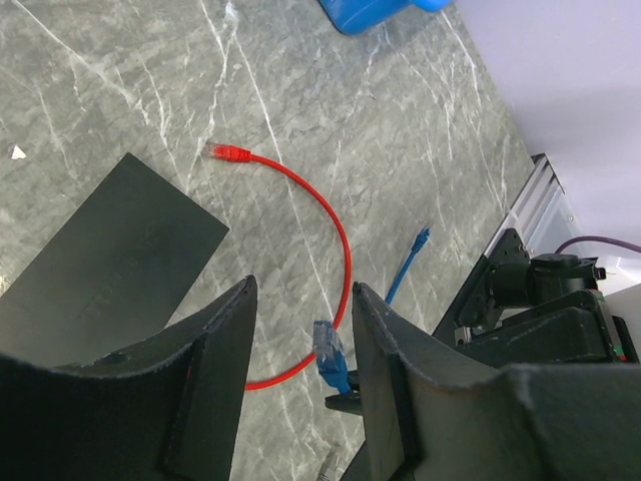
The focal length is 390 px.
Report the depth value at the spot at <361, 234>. 45.1 centimeters, roughly.
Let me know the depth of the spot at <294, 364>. It's 39.0 centimeters away.
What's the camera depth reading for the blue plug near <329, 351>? Maybe 15.6 centimeters.
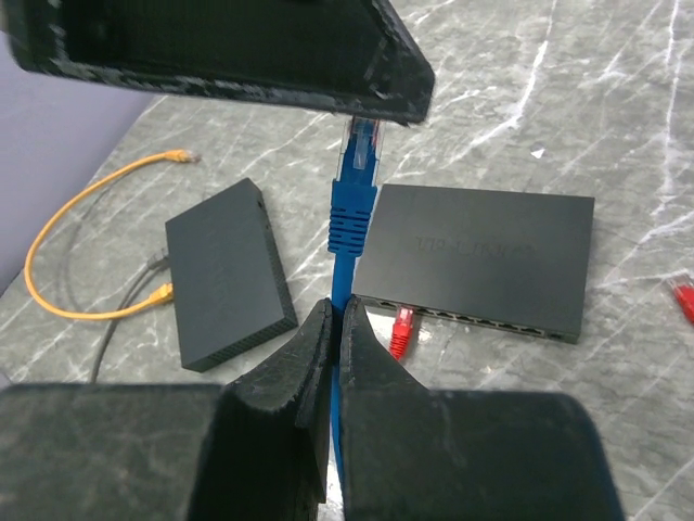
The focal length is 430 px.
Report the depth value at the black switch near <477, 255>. 30.6 centimeters, roughly.
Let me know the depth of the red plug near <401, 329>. It's 30.8 centimeters away.
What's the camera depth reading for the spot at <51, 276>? Maybe 49.7 centimeters.
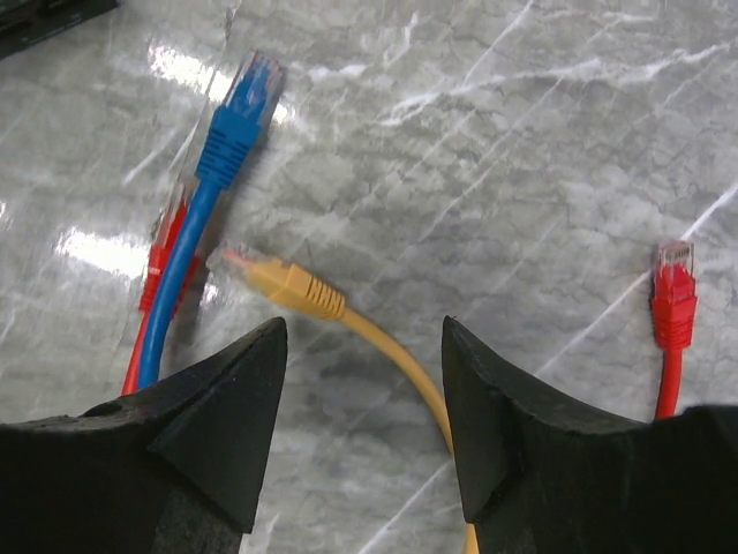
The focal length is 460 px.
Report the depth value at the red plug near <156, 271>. 14.0 centimeters, roughly.
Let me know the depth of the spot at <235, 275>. It's 15.7 centimeters away.
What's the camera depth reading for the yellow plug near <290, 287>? Maybe 14.6 centimeters.
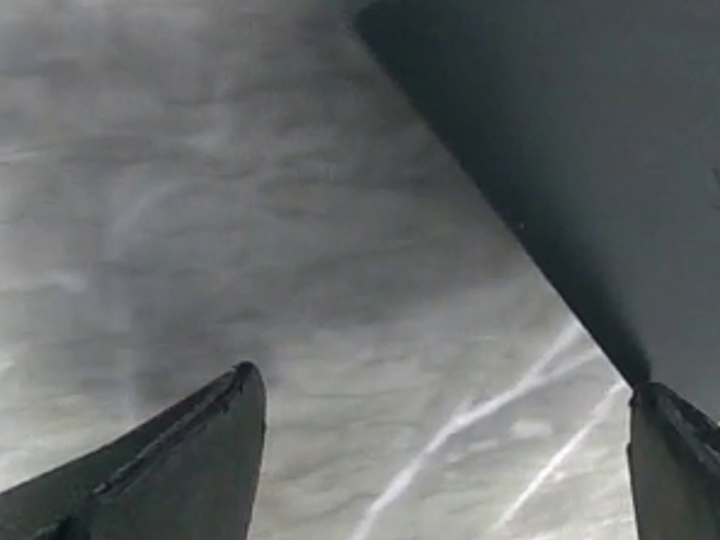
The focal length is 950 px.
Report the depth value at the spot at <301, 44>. 12.5 centimeters, roughly.
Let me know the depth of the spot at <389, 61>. It's 10.3 centimeters away.
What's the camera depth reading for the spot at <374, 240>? Maybe 14.7 centimeters.
